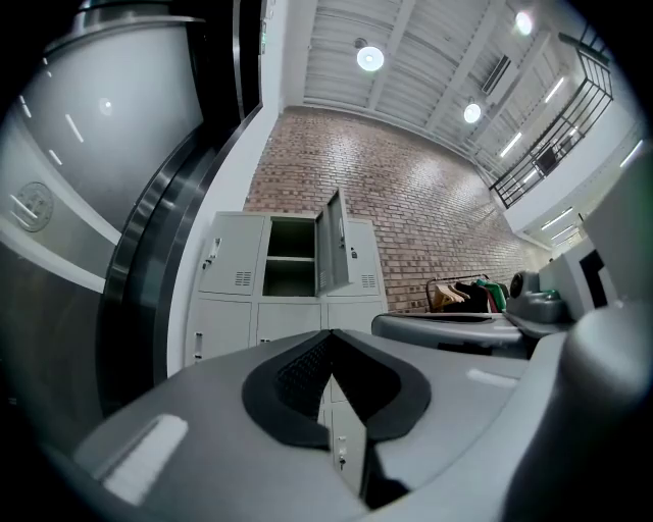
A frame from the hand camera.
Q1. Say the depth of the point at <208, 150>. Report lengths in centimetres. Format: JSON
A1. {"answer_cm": 68.1}

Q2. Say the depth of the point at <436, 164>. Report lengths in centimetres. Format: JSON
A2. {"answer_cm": 243.2}

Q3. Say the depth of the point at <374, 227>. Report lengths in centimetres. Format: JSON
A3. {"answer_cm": 142.2}

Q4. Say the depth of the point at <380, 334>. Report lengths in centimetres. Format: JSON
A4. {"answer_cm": 9.6}

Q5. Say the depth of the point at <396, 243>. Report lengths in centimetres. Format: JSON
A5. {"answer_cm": 139.6}

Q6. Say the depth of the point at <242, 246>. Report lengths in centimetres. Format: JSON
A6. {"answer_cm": 68.9}

